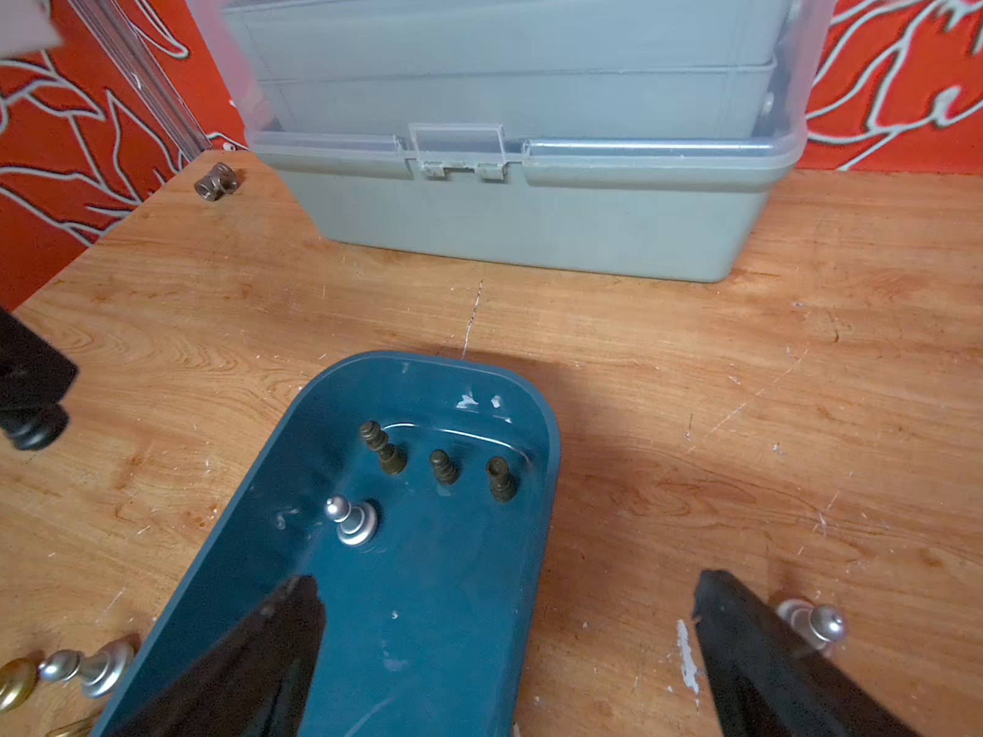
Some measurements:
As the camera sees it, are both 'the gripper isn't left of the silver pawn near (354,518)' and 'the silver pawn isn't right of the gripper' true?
yes
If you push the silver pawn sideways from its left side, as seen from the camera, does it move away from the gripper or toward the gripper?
toward the gripper
